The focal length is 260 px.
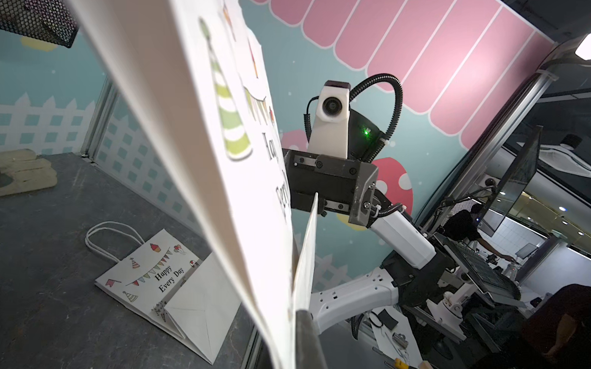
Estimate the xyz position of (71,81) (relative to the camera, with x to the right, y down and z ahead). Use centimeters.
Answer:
(-59.7, -25.8, 66.1)

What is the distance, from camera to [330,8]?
679mm

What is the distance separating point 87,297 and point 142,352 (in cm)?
13.9

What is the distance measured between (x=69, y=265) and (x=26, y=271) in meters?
0.06

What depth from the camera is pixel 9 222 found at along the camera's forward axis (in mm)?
477

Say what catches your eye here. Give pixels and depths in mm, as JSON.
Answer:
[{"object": "glove", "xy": [34, 172], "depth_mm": 596}]

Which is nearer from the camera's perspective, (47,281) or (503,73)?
(47,281)

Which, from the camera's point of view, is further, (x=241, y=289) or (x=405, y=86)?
(x=405, y=86)

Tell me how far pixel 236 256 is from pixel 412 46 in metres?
0.78

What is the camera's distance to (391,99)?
709mm

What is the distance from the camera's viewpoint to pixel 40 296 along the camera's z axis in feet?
1.34

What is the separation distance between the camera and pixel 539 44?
0.65 metres

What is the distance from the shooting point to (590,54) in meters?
0.53

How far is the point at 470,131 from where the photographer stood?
71.0 centimetres

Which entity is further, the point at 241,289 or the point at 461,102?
the point at 461,102

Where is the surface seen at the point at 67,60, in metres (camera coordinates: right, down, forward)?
(-0.575, -0.292, 0.625)

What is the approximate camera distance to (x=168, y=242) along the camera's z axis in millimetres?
648

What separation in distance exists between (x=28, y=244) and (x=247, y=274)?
0.64 meters
